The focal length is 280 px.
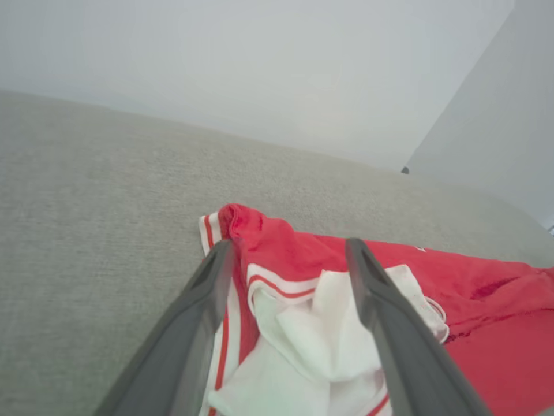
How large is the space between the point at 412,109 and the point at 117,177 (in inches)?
24.09

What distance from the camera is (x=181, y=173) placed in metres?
0.279

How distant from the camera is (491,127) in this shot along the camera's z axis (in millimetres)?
713

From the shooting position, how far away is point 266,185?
0.300 meters

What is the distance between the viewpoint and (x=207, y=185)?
272 millimetres

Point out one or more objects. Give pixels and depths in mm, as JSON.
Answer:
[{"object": "white sleeve", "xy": [317, 334], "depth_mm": 152}]

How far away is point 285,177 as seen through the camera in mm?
324

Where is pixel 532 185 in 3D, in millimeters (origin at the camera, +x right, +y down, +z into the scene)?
(883, -78, 907)

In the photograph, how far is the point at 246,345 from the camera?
164 millimetres

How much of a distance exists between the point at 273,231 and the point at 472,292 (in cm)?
20.1

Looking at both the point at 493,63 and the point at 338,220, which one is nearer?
the point at 338,220

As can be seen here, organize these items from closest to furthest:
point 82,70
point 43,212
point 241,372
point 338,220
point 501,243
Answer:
point 241,372 → point 43,212 → point 338,220 → point 501,243 → point 82,70

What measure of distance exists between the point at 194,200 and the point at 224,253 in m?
0.168

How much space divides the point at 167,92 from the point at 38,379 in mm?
489

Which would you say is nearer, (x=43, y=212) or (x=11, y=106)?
(x=43, y=212)

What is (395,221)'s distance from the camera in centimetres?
31.8

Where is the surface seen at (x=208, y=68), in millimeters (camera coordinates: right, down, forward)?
(-122, -250, 503)

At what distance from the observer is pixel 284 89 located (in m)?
0.551
